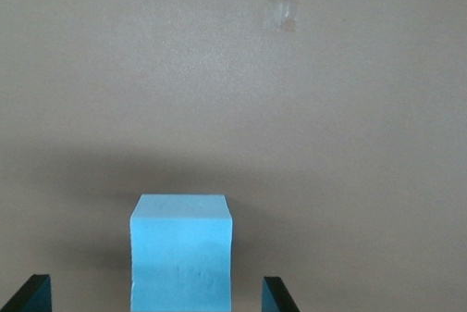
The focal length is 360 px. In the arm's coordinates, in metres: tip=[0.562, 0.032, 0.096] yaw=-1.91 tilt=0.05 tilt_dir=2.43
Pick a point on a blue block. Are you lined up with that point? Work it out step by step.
Blue block: pixel (183, 255)
Where the gripper would land: (164, 243)
Offset right in the image ≈ 0.011 m
Offset up in the image ≈ -0.008 m
Image right, in the arm's axes = (cos(yaw), sin(yaw)) = (cos(-1.91), sin(-1.91)) = (-0.333, -0.943)
Image up, in the arm's axes = (-sin(yaw), cos(yaw)) = (0.943, -0.333)
Move = offset right × image right + offset up × image up = 0.011 × (-0.333, -0.943) + (-0.008) × (0.943, -0.333) = (-0.011, -0.008) m
New position = tip + move = (0.562, 0.032) + (-0.011, -0.008) = (0.551, 0.024) m
Distance to move = √((-0.011)² + (-0.008)²) = 0.014 m
Lined up (within 0.02 m)? 0.014 < 0.02, so yes
